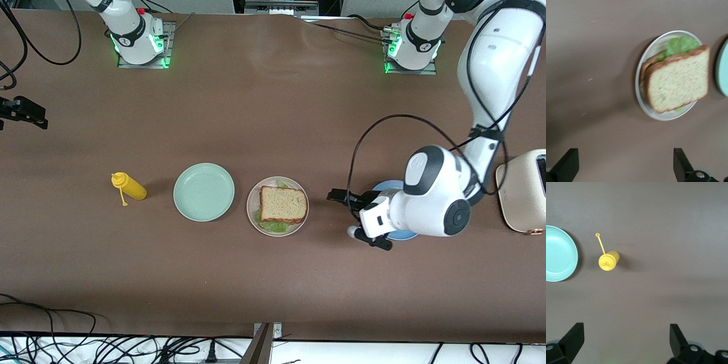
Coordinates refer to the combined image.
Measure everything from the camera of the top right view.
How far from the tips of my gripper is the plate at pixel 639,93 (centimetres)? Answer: 18.3
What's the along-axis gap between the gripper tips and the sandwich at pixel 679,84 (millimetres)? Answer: 183
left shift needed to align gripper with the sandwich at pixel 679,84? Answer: No
